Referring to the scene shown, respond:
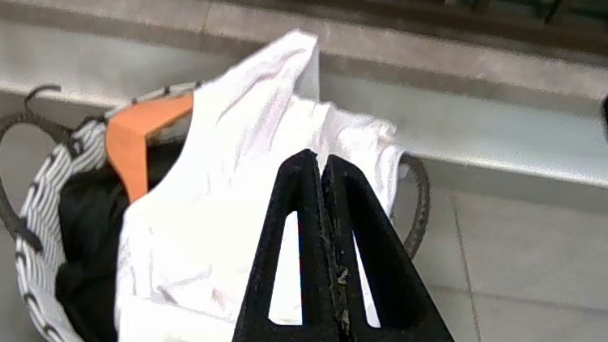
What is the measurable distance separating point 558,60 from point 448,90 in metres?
0.20

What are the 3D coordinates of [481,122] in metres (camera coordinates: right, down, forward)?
(0.303, -0.083, 0.923)

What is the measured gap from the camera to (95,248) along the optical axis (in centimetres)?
50.2

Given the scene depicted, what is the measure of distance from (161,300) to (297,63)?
31.5 cm

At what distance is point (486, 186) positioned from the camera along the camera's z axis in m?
1.02

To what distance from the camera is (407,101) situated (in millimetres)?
899

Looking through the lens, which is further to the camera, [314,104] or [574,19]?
[574,19]

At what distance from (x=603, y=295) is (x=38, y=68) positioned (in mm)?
1043

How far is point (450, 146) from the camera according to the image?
0.96 m

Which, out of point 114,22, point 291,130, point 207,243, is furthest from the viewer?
point 114,22

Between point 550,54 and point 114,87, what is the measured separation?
73.2 centimetres

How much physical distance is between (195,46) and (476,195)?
0.59 metres

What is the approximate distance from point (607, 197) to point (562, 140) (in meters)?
0.18

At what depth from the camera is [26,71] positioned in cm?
89.0

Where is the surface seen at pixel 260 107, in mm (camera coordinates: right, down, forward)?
(-49, -70, 582)

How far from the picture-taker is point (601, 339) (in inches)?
33.82

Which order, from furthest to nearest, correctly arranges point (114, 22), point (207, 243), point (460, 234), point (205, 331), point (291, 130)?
point (460, 234), point (114, 22), point (291, 130), point (207, 243), point (205, 331)

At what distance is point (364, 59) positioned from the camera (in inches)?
32.30

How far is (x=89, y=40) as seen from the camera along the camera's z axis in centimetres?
84.5

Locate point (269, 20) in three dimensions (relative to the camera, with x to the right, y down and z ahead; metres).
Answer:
(-0.056, -0.238, 0.840)

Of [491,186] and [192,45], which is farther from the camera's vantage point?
[491,186]

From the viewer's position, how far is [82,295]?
0.47 m

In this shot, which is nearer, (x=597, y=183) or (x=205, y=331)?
(x=205, y=331)
